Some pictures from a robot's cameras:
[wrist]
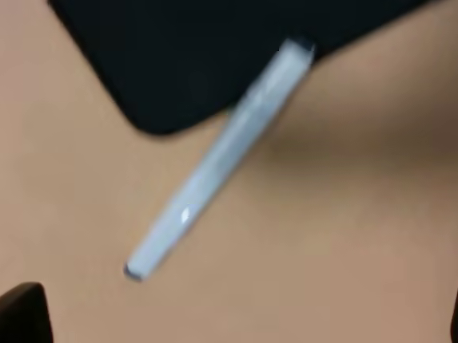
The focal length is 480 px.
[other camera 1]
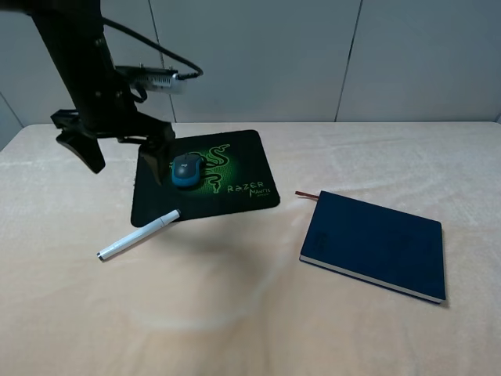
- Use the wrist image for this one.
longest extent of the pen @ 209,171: 6in
